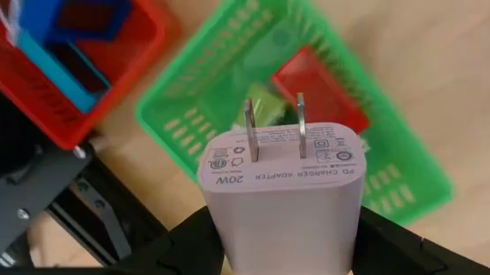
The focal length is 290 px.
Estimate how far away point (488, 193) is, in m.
0.203
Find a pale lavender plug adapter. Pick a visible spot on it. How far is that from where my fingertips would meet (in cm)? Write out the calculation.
Where the fingertips would meet: pixel (283, 212), depth ≈ 11.0 cm
Pale lavender plug adapter: pixel (280, 200), depth ≈ 6.9 cm
Forward = object depth - fingertip depth = 6.9 - 11.0 = -4.1 cm
Right of the fingertips ≈ -0.4 cm
Down from the fingertips ≈ -1.0 cm
Total distance = sqrt(forward^2 + right^2 + down^2) = sqrt((-4.1)^2 + (-0.4)^2 + (-1.0)^2) = 4.2 cm
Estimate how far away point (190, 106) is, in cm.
20.5
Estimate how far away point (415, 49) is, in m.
0.178
